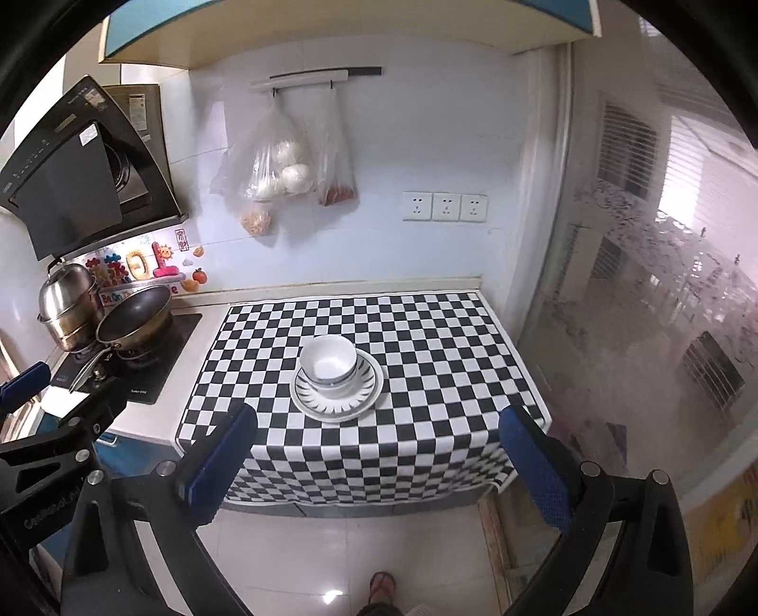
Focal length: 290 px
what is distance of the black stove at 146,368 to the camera Estimated at 67.9 centimeters.
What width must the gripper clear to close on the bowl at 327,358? 11.3 centimeters
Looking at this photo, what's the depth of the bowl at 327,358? It's 59.1 centimeters away.
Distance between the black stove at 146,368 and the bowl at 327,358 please Around 61.3 centimeters.
